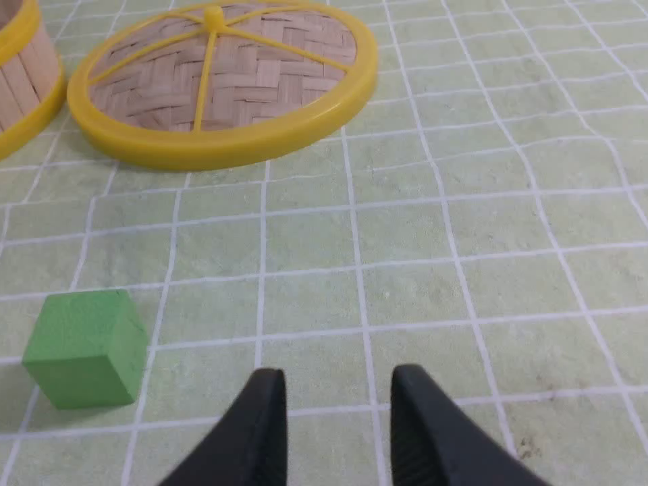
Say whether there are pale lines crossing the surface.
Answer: Yes, there are.
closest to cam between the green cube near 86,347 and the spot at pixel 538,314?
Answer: green cube near 86,347
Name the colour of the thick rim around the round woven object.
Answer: Yellow
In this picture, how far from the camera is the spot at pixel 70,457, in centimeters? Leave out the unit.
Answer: 23.8
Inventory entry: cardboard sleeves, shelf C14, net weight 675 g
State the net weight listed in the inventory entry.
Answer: 675 g
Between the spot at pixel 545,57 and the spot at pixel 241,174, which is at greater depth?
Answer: spot at pixel 545,57
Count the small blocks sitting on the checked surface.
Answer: There is one block.
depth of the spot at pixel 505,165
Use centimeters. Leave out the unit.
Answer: 35.1
